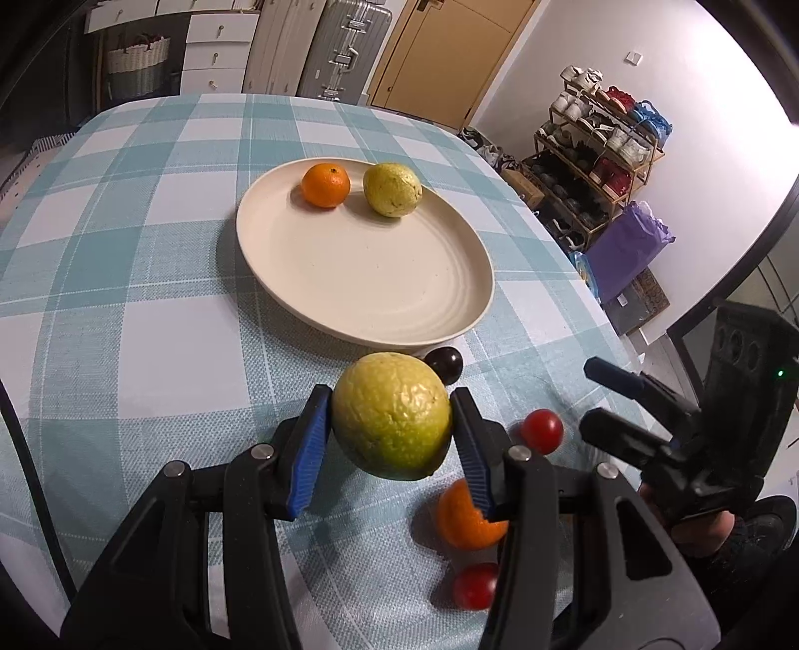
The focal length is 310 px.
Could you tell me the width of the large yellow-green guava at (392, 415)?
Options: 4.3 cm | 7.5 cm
4.3 cm
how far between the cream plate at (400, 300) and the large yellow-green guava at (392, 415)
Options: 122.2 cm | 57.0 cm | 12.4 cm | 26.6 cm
12.4 cm
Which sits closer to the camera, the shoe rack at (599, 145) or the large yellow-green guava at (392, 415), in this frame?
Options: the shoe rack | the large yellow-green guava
the large yellow-green guava
